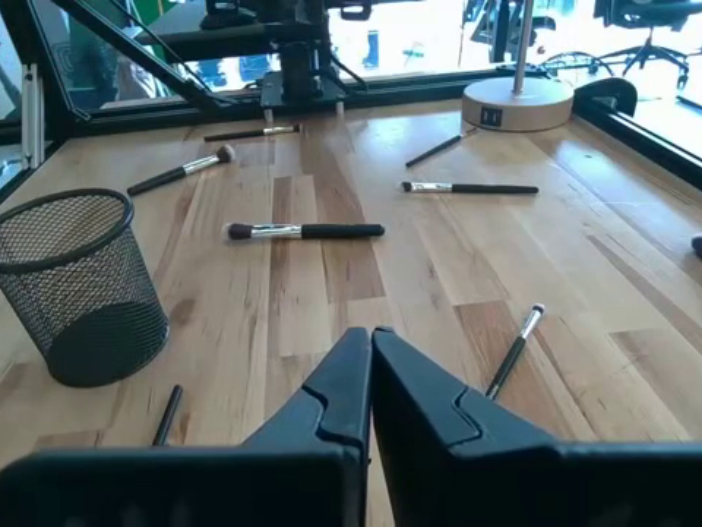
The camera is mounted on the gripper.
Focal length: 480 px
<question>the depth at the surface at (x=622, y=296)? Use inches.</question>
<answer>13.4 in</answer>
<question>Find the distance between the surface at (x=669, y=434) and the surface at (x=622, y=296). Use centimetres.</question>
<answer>11.4 cm</answer>
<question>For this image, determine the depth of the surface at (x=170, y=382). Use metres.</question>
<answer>0.295 m</answer>
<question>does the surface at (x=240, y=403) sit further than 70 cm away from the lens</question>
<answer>no</answer>
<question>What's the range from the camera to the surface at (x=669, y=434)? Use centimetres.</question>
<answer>25.0 cm</answer>
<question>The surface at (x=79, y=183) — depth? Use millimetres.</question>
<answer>556 mm</answer>
